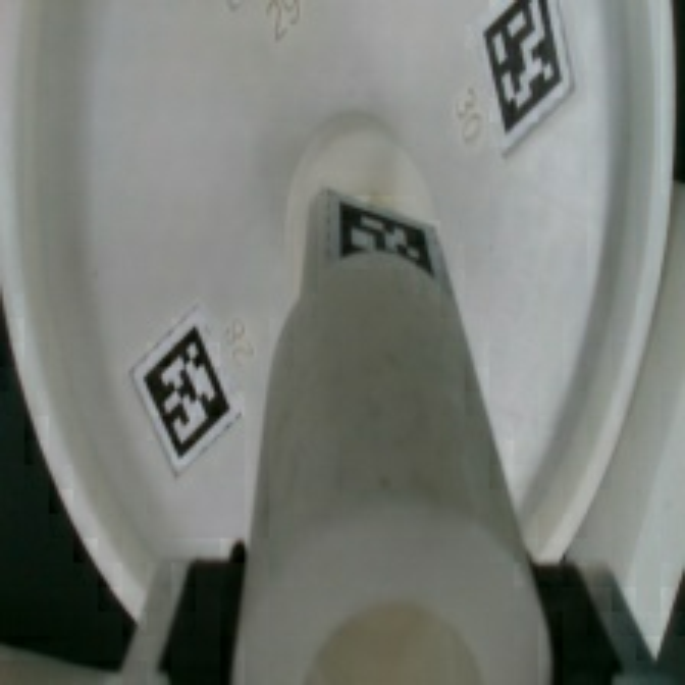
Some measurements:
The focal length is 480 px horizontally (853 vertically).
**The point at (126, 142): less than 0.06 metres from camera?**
No.

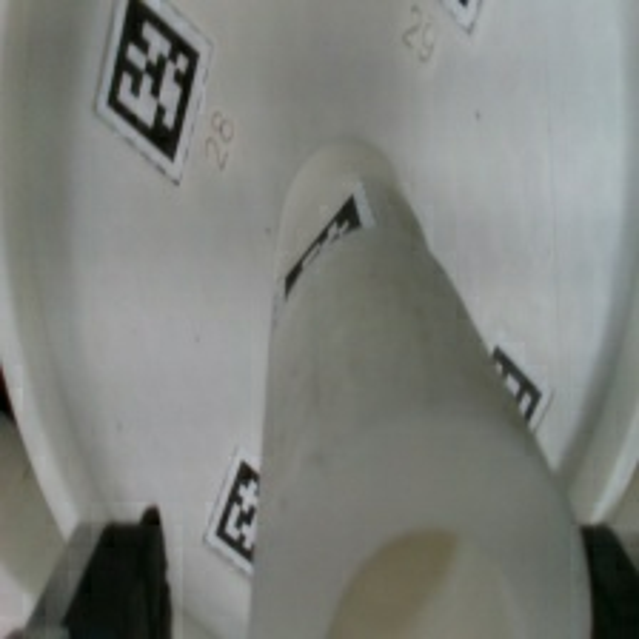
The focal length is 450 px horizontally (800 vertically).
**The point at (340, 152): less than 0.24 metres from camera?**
Yes.

